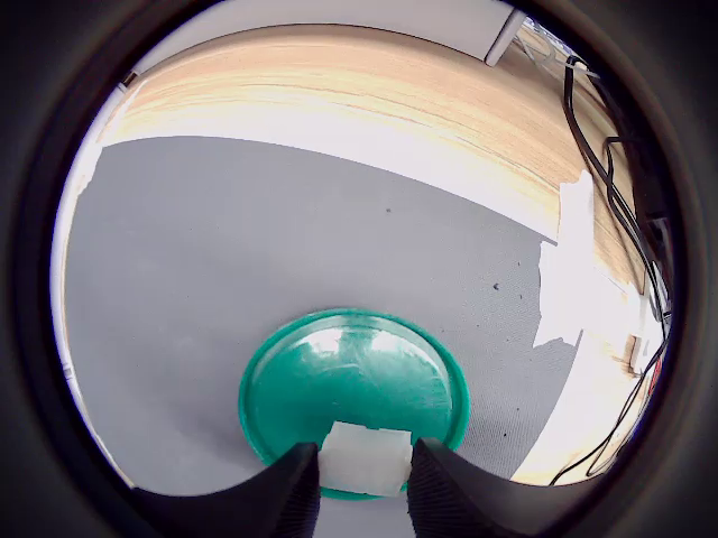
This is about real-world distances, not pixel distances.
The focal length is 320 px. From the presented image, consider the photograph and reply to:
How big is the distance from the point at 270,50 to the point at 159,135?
0.255 ft

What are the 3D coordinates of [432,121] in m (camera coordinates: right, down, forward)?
(0.029, -0.064, 0.111)

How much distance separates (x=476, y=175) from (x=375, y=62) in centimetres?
7.4

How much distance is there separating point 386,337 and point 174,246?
0.309 feet

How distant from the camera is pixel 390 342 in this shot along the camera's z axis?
10.4 centimetres

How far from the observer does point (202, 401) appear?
0.11 m

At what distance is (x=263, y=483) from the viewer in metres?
0.05

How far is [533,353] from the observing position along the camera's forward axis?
10.8cm

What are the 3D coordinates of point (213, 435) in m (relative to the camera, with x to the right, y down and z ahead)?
(-0.068, 0.072, 0.108)

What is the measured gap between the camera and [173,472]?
0.355ft

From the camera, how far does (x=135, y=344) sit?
4.32 inches

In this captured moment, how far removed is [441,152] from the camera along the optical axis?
111mm

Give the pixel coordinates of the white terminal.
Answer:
(364,460)

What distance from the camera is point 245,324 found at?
109 millimetres

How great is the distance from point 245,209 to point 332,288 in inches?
1.78
